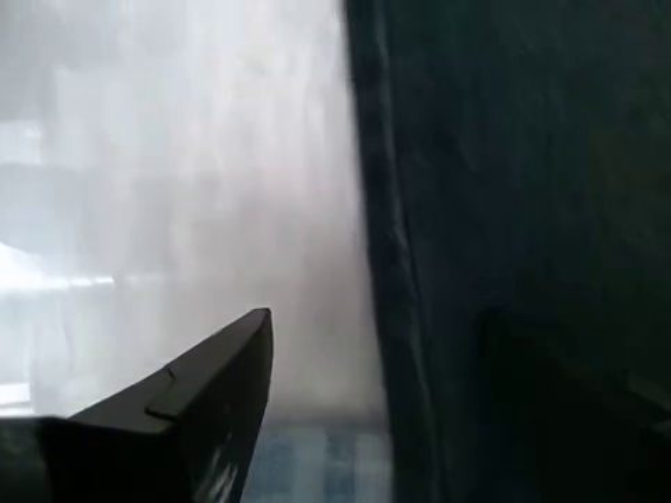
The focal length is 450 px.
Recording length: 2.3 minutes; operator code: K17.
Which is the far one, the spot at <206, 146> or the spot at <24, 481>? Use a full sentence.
Looking at the spot at <206, 146> and the spot at <24, 481>, the one further back is the spot at <206, 146>.
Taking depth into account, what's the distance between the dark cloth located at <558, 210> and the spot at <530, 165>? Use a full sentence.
The straight-line distance between the dark cloth located at <558, 210> and the spot at <530, 165> is 1.3 cm.
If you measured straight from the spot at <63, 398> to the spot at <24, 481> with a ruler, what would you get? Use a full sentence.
As the crow flies, the spot at <63, 398> to the spot at <24, 481> is 11.2 cm.
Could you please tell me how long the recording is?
2.3 minutes
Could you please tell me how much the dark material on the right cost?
I can't tell from the photo.
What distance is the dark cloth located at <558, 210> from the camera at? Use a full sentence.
The dark cloth located at <558, 210> has a depth from the camera of 10.8 cm.
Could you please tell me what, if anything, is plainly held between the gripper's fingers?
Nothing that's clearly visible.
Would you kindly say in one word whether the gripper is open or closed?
Open
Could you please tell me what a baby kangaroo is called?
A baby kangaroo is called a joey.
